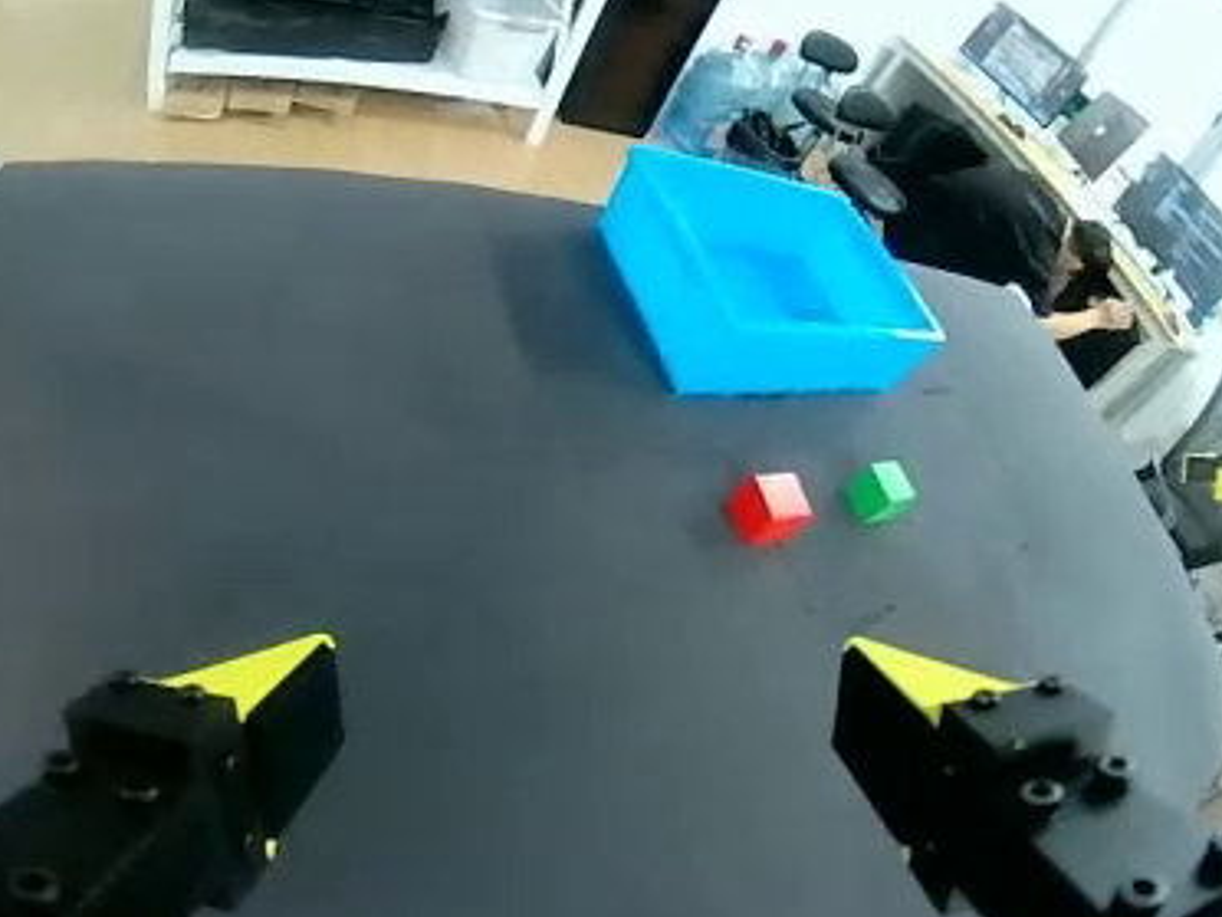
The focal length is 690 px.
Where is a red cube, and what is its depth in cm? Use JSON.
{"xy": [770, 504], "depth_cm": 35.5}
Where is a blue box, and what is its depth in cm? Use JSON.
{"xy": [763, 284], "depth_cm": 53.4}
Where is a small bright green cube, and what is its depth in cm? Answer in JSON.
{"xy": [878, 494], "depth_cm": 40.5}
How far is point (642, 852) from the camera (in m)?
0.238
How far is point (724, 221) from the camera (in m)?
0.529
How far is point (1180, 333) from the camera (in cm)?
177.5
